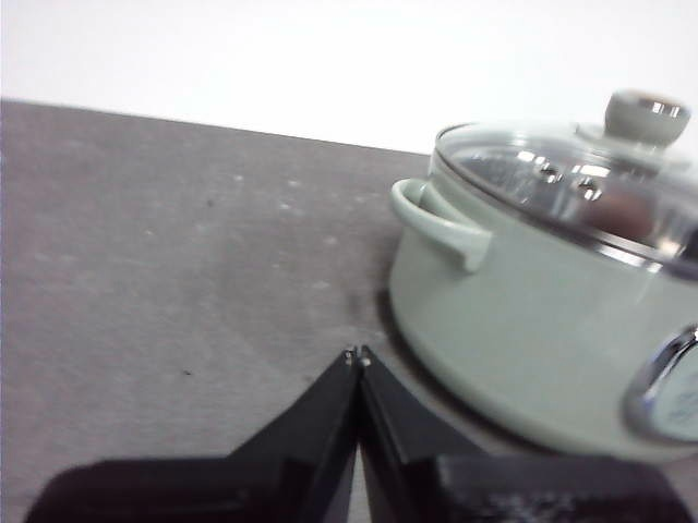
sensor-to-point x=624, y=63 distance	80.9 centimetres.
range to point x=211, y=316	34.6 centimetres.
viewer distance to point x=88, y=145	57.4 centimetres.
